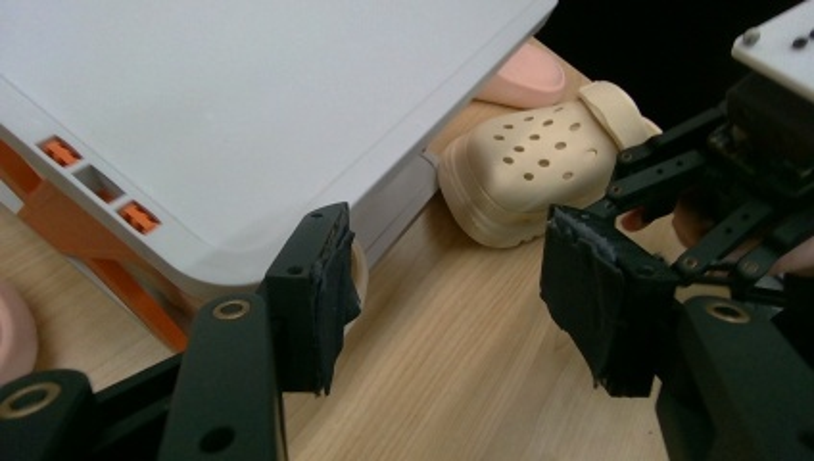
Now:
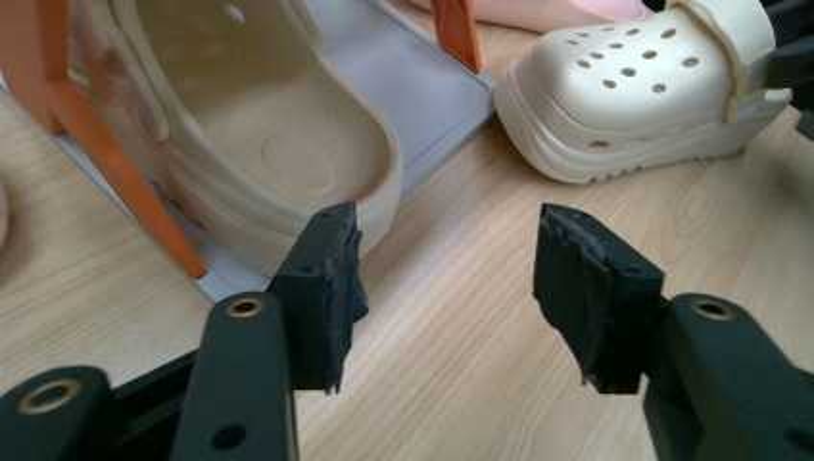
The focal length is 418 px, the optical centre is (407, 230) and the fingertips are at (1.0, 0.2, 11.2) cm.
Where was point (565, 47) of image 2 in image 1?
[493, 142]
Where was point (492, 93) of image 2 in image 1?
[436, 170]
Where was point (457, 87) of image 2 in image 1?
[410, 165]
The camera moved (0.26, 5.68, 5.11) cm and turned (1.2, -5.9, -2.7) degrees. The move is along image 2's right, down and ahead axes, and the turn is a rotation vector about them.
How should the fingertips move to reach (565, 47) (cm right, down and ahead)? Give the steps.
In image 1: (493, 142)
Lens distortion: small
With the camera's turn undone = (493, 142) rotated by (-1.2, 5.9, 2.7) degrees = (543, 154)
Shift in y = 154 − 47 = 107 px
Pixels from centre = 154 − 230 = -76 px
Depth = (focal length × move down − pixels from centre × move ahead) / shift = (418 × 5.68 − (-76) × 5.11) / 107 = (2374.24 − (-388.36)) / 107 = 2762.6 / 107 = 25.8 cm
Right of the camera = (x − centre x) × depth / focal length = (565 − 407) × 25.8 / 418 = 9.8 cm
Down from the camera = (y − centre y) × depth / focal length = (47 − 230) × 25.8 / 418 = -11.3 cm
Offset = (right, down, depth) − fingertips = (9.8, -11.3, 25.8) − (1.0, 0.2, 11.2) = (8.8, -11.5, 14.6) cm
If I closed now, would that point be between the fingertips? no
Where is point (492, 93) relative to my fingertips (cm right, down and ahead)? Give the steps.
In image 1: (436, 170)
Lens distortion: small
With the camera's turn undone = (436, 170) rotated by (-1.2, 5.9, 2.7) degrees = (482, 181)
Shift in y = 181 − 93 = 88 px
Pixels from centre = 181 − 230 = -49 px
Depth = (focal length × move down − pixels from centre × move ahead) / shift = (418 × 5.68 − (-49) × 5.11) / 88 = (2374.24 − (-250.39)) / 88 = 2624.63 / 88 = 29.8 cm
Right of the camera = (x − centre x) × depth / focal length = (492 − 407) × 29.8 / 418 = 6.1 cm
Down from the camera = (y − centre y) × depth / focal length = (93 − 230) × 29.8 / 418 = -9.8 cm
Offset = (right, down, depth) − fingertips = (6.1, -9.8, 29.8) − (1.0, 0.2, 11.2) = (5.1, -10.0, 18.6) cm
If I closed now, would that point be between the fingertips? no
